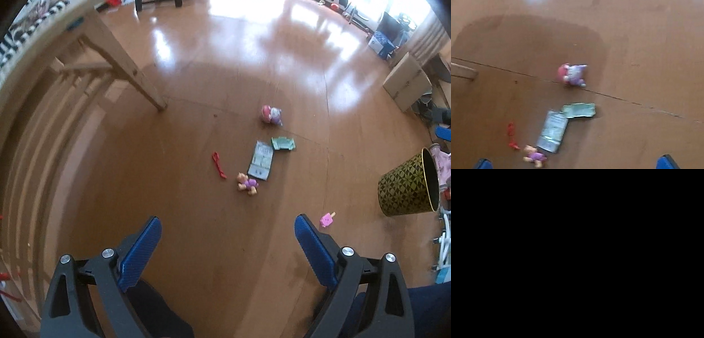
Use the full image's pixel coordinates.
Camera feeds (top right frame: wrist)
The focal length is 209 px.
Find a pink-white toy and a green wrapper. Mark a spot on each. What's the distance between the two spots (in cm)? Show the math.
Pink-white toy: pixel (572, 75), depth ≈ 55.1 cm
Green wrapper: pixel (579, 110), depth ≈ 53.8 cm
Gap in the image plane ≈ 9.3 cm
Depth gap = 55.1 - 53.8 = 1.3 cm
Straight-line distance = sqrt(gap in the image plane^2 + depth gap^2) = sqrt(9.3^2 + 1.3^2) = 9.4 cm
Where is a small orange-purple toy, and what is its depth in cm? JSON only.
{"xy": [534, 156], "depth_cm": 52.1}
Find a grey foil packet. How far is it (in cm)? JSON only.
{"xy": [553, 130], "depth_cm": 54.1}
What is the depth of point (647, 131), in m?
0.501
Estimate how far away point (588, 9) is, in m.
0.654
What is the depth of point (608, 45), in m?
0.596
